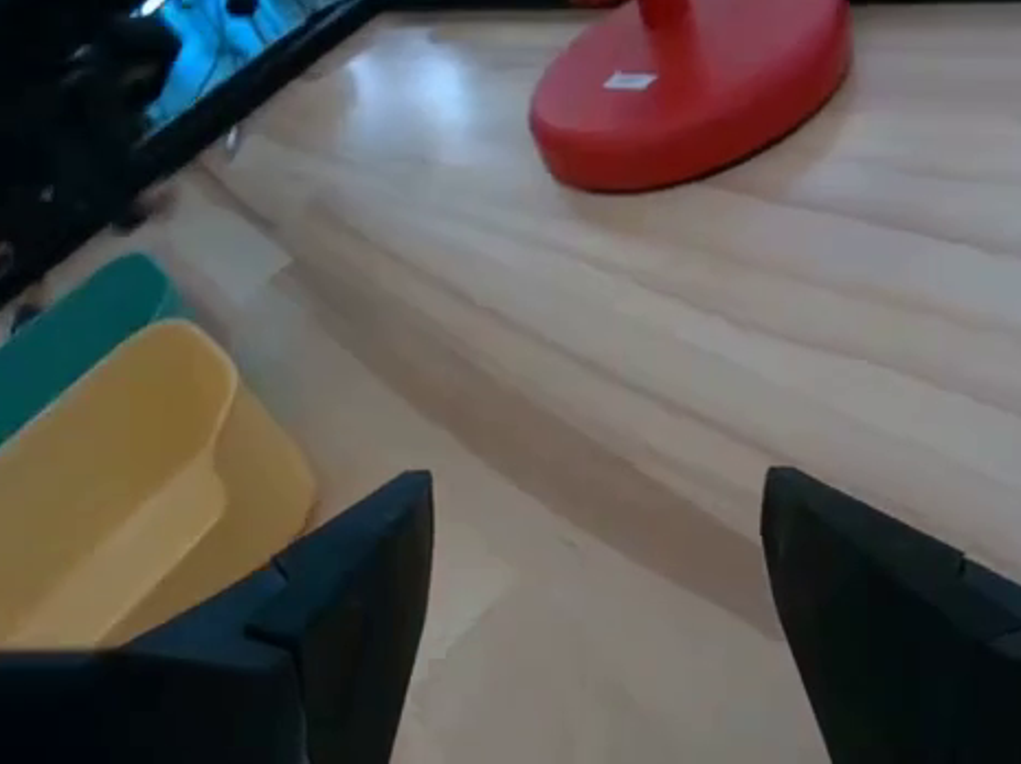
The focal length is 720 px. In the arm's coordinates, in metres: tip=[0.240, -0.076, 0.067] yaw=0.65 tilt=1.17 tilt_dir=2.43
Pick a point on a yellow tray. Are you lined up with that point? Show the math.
Yellow tray: pixel (58, 525)
Spot straight below the gripper: (729, 683)
Gap right in the picture ≈ -0.239 m
Gap up in the picture ≈ 0.086 m
Picture right, in the arm's axes = (cos(yaw), sin(yaw)) = (cos(0.65), sin(0.65)) = (0.796, 0.605)
Picture up, in the arm's axes = (-sin(yaw), cos(yaw)) = (-0.605, 0.796)
Move = gap right × picture right + gap up × picture up = -0.239 × (0.796, 0.605) + 0.086 × (-0.605, 0.796) = (-0.242, -0.076) m
Goal = tip + move = (0.240, -0.076) + (-0.242, -0.076) = (-0.002, -0.152) m
Distance to move = √((-0.242)² + (-0.076)²) = 0.254 m
Lined up (within 0.02 m)? 0.254 ≥ 0.02, so no
